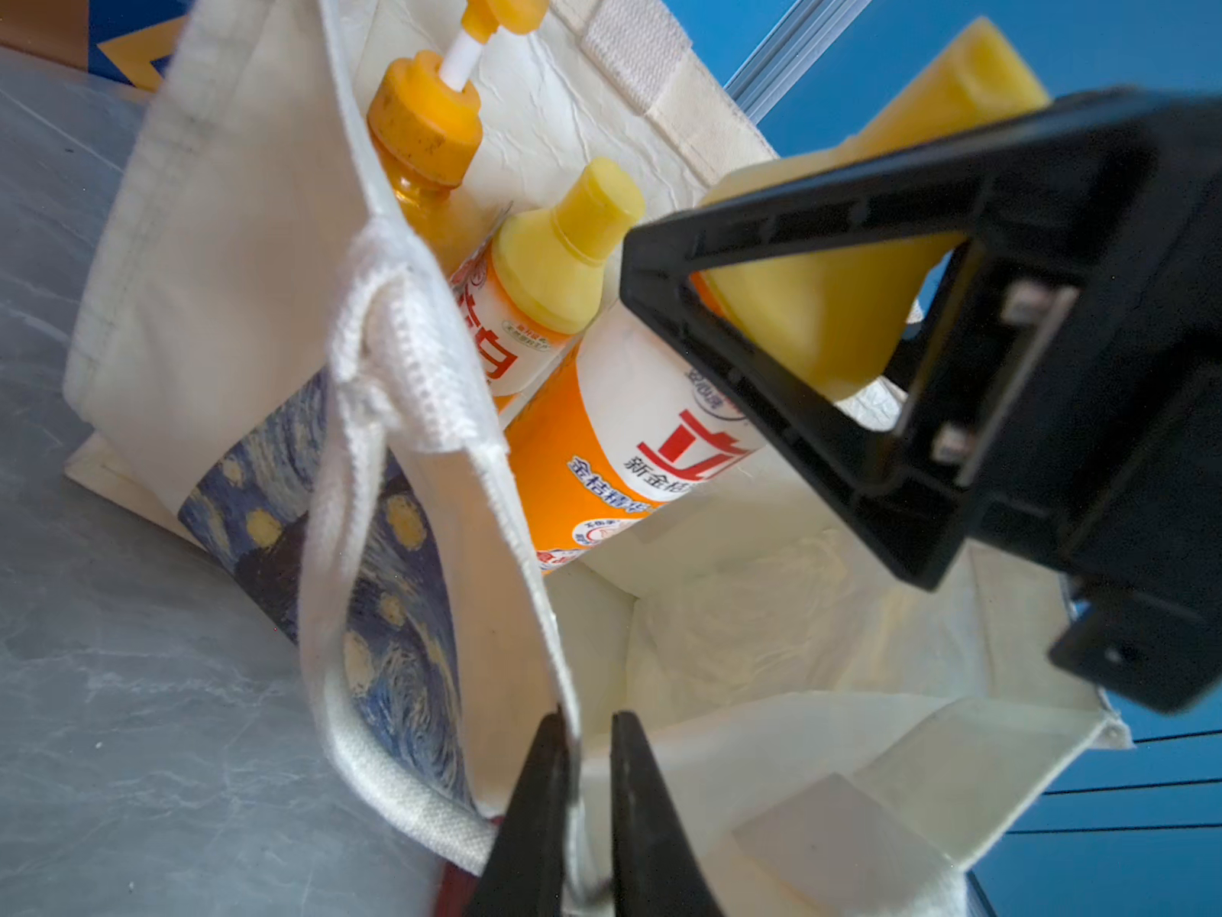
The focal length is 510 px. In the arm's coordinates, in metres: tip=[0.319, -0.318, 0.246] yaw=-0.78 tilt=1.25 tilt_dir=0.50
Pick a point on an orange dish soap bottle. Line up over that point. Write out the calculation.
Orange dish soap bottle: at (670, 411)
Going straight down, the gripper lands at: (265, 831)
Gap right in the image ≈ 0.014 m
Gap up in the image ≈ 0.074 m
Image right, in the arm's axes = (cos(yaw), sin(yaw)) = (cos(-0.78), sin(-0.78)) = (0.711, -0.703)
Image up, in the arm's axes = (-sin(yaw), cos(yaw)) = (0.703, 0.711)
Move = gap right × image right + gap up × image up = 0.014 × (0.711, -0.703) + 0.074 × (0.703, 0.711) = (0.062, 0.043) m
New position = tip + move = (0.319, -0.318) + (0.062, 0.043) = (0.381, -0.275) m
Distance to move = √(0.062² + 0.043²) = 0.075 m
Lined up before the move (within 0.02 m)? 0.075 ≥ 0.02, so no
